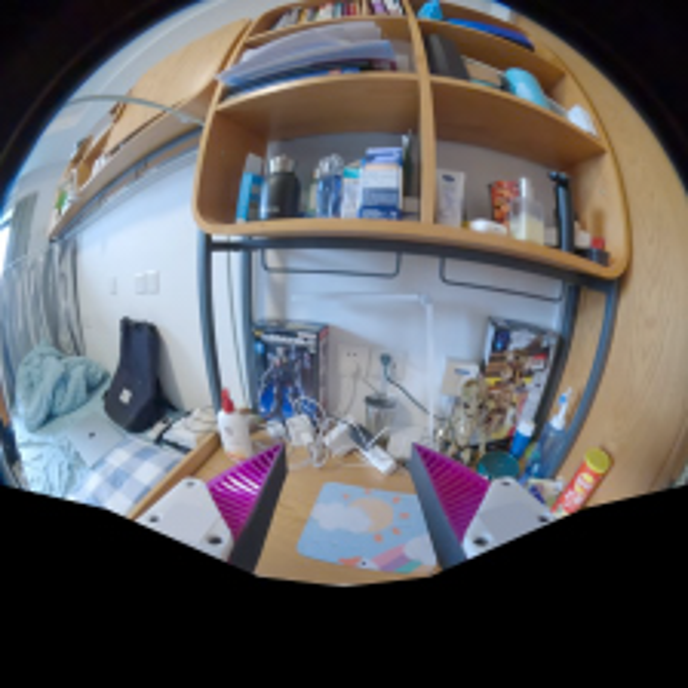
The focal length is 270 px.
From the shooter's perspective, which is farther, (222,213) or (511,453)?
(511,453)

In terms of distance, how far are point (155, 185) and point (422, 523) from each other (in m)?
1.38

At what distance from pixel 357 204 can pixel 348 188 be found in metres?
0.03

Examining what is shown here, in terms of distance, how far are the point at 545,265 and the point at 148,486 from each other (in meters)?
1.05

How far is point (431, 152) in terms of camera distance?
0.32 meters

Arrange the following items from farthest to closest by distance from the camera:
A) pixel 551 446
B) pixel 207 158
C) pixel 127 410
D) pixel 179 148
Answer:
pixel 127 410 > pixel 179 148 > pixel 551 446 > pixel 207 158

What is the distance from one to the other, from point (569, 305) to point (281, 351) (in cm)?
77.3

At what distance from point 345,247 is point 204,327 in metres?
0.35

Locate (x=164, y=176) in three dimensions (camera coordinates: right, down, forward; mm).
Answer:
(-694, -640, 691)

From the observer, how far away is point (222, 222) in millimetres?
477

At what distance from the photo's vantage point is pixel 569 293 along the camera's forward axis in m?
0.49

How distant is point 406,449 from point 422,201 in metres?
0.57

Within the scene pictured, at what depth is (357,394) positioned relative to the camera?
0.75 meters

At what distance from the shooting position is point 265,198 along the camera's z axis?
15.84 inches

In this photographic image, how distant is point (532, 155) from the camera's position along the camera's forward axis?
39.9 centimetres

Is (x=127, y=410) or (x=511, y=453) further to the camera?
(x=127, y=410)

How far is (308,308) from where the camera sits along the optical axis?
0.72m

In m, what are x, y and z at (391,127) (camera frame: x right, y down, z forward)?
(0.109, -0.499, 0.461)

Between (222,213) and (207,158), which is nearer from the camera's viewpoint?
(207,158)

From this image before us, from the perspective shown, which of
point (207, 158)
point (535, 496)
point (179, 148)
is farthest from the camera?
point (179, 148)

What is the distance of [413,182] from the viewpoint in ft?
1.46

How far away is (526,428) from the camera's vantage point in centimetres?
54.0

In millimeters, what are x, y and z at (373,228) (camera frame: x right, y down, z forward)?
(40, -161, 354)
